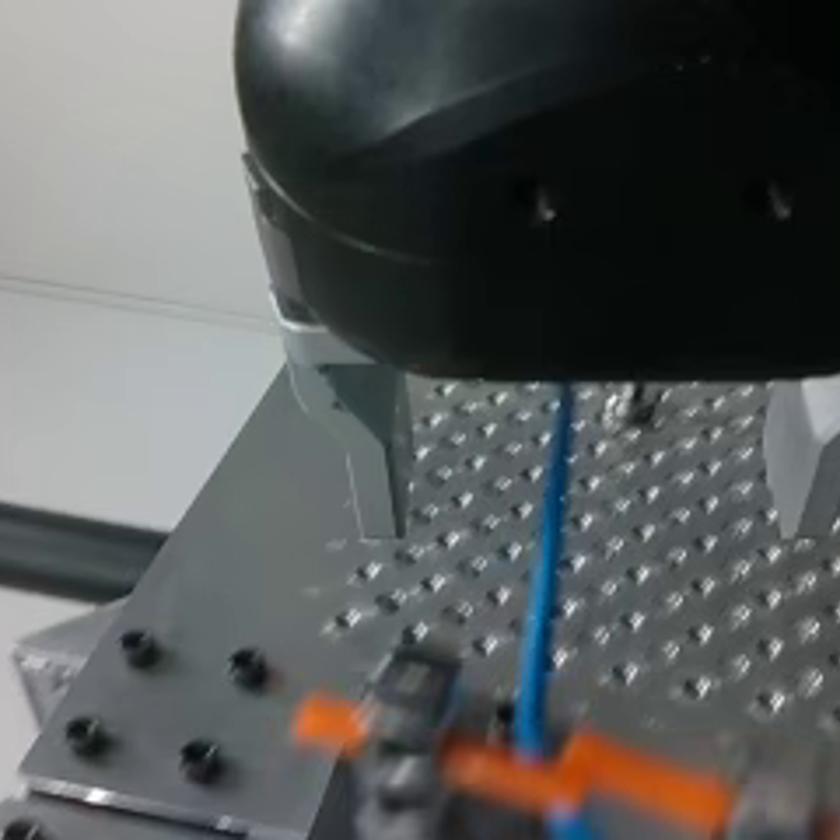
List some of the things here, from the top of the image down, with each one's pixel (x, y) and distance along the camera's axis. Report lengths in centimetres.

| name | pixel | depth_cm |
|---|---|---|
| black bolt | [138, 649] | 28.6 |
| black bolt | [246, 666] | 29.0 |
| black bolt | [502, 715] | 27.6 |
| black bolt | [85, 736] | 26.5 |
| black bolt | [201, 761] | 26.6 |

